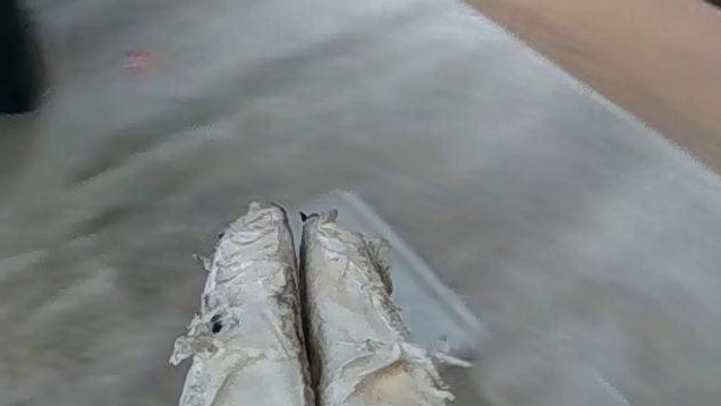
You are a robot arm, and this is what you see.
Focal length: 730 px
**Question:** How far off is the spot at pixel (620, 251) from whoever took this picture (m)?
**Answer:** 0.947 m

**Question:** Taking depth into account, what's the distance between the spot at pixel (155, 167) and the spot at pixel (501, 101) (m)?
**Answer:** 0.512 m

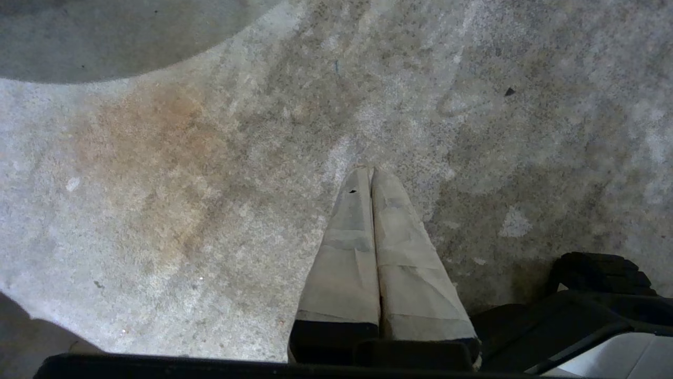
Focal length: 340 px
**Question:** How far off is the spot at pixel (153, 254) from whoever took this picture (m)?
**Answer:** 0.551 m

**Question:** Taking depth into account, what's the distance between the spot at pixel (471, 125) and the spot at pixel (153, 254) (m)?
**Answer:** 0.538 m

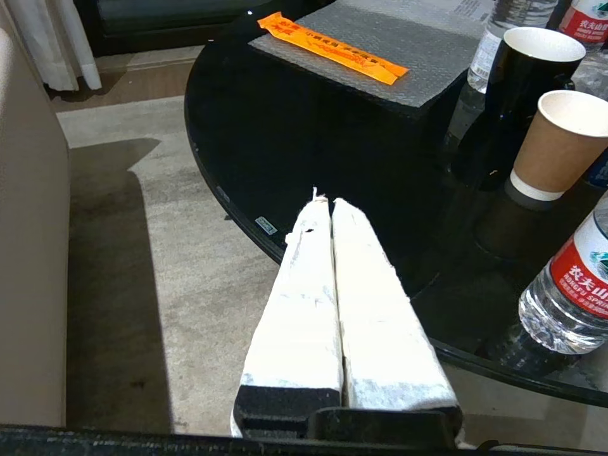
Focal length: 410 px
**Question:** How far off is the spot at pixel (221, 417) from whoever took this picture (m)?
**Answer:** 0.686 m

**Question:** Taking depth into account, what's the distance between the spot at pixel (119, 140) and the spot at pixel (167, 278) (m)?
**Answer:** 0.541 m

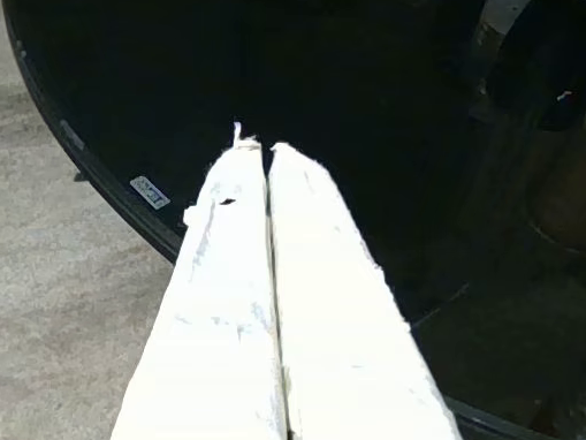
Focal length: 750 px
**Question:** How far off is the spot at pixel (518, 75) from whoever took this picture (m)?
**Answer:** 0.503 m

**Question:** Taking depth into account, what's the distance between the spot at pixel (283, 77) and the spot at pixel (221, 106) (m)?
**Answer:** 0.050 m

